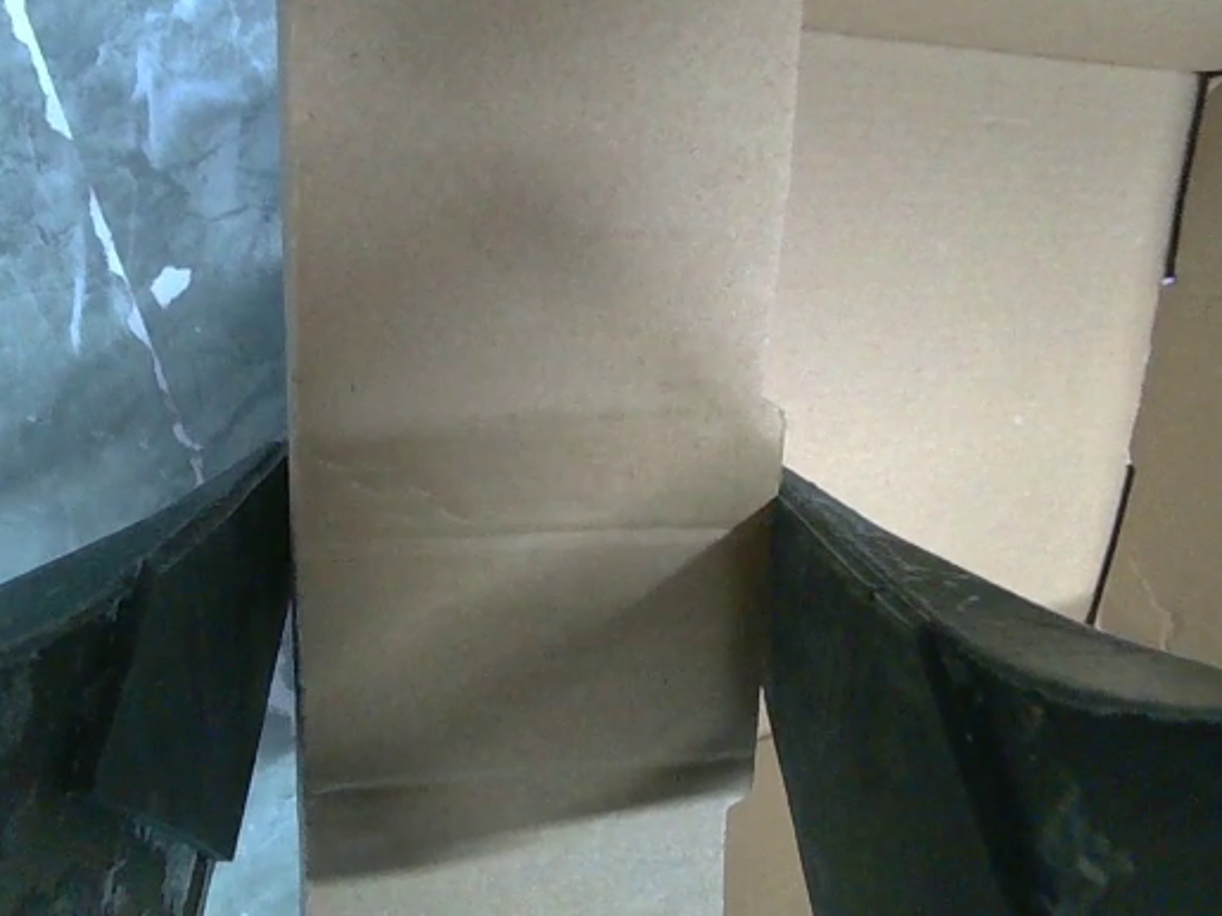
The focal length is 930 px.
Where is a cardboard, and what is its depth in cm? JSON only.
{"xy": [535, 214], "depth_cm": 10.8}
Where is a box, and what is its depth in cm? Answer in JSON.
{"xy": [539, 27], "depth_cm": 10.3}
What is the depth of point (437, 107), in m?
0.10
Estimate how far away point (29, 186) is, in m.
0.17
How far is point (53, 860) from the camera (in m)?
0.07
